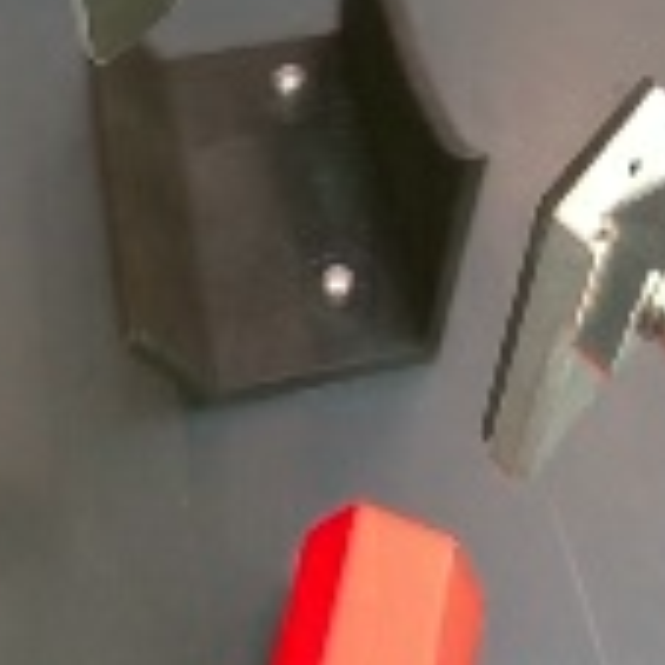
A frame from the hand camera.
(1) depth check: the surface at column 567, row 320 beyond the surface at column 297, row 208? Write 1 for yes and 0 for no.
Solution: 0
(2) How much more remote from the camera is the surface at column 361, row 356 than the surface at column 597, row 238?
Solution: 0.196 meters
(3) Let me check the distance from the surface at column 155, row 126 to the surface at column 297, row 208.
Solution: 0.056 meters
(4) What's the spatial distance between the surface at column 350, row 444 and the surface at column 567, row 320?
Solution: 0.184 meters
(5) Compute the depth of the surface at column 50, row 320 in camera coordinates.
Solution: 0.309 meters
(6) What depth does the camera see the surface at column 350, row 444 at?
Solution: 0.300 meters
(7) Compute the depth of the surface at column 155, row 126 in camera coordinates.
Solution: 0.331 meters
